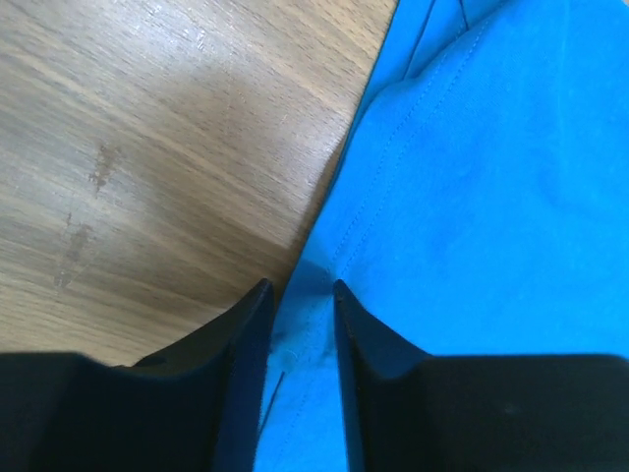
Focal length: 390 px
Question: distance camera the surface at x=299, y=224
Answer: 15 cm.

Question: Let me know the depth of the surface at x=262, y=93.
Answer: 13 cm.

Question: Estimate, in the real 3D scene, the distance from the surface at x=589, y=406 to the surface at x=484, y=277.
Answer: 16 cm.

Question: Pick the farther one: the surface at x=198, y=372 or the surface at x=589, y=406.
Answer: The surface at x=198, y=372.

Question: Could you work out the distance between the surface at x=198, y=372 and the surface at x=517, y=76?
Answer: 16 cm.

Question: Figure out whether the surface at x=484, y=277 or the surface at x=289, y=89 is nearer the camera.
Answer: The surface at x=289, y=89.

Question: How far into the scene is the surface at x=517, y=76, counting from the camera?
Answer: 15 cm.

